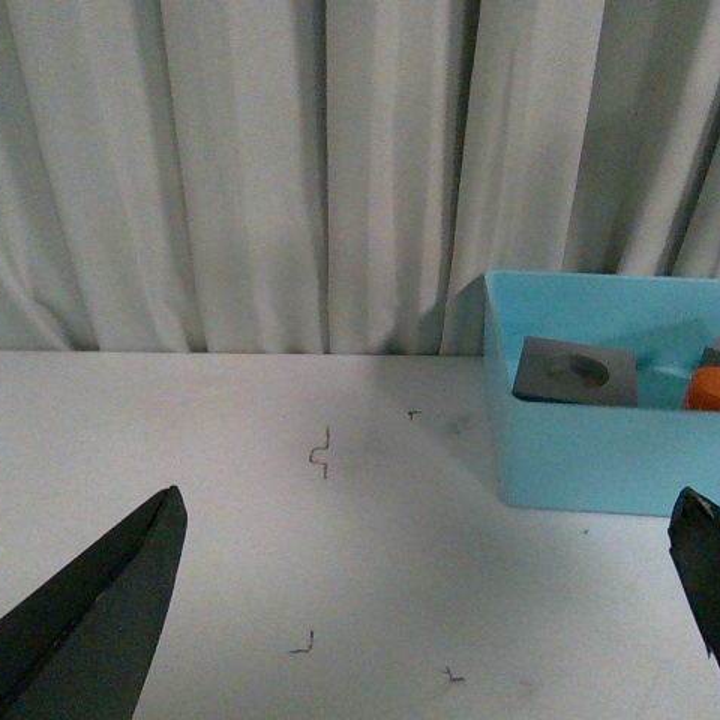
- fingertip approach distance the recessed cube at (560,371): 34.0 cm
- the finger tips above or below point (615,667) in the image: above
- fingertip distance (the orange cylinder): 44.8 cm
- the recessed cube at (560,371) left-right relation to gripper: right
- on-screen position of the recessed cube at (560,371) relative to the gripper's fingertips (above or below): above
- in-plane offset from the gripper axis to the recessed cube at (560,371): 15.3 cm right and 17.4 cm down
